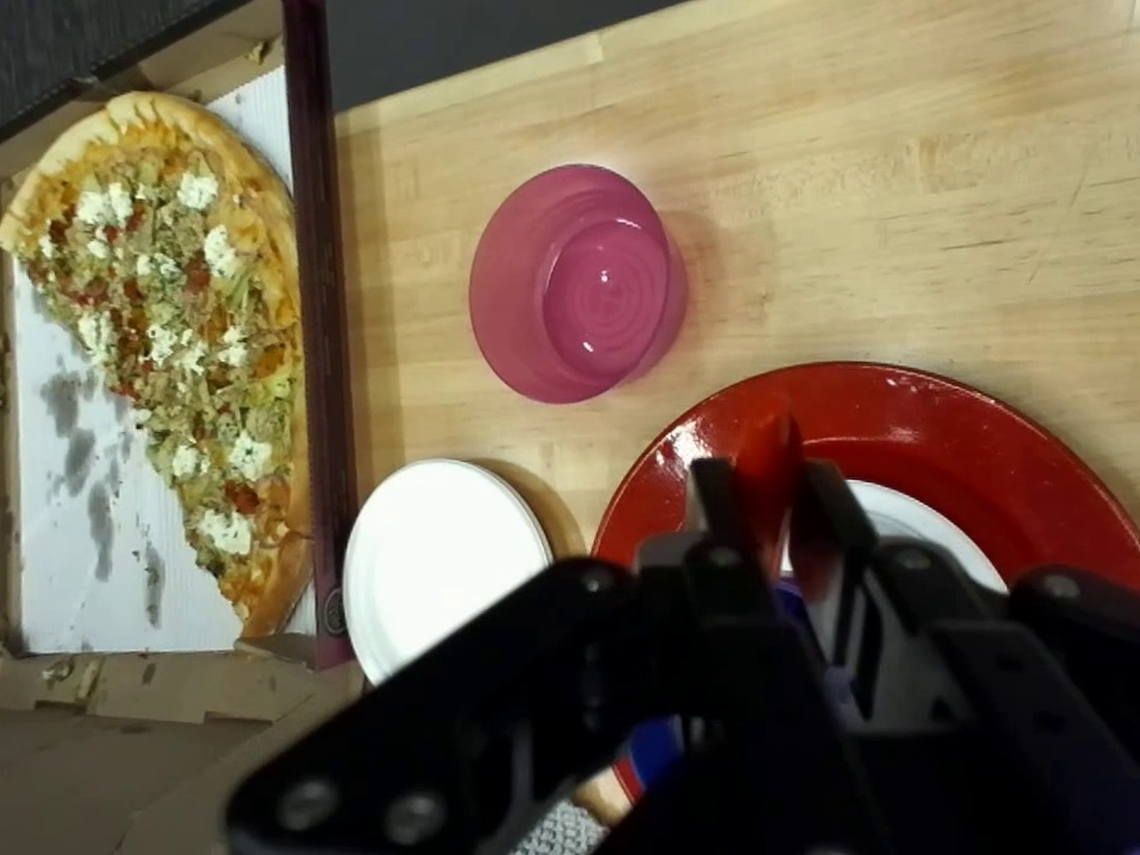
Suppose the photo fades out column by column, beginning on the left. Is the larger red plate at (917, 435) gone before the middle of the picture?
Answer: no
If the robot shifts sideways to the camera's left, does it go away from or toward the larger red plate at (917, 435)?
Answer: away from
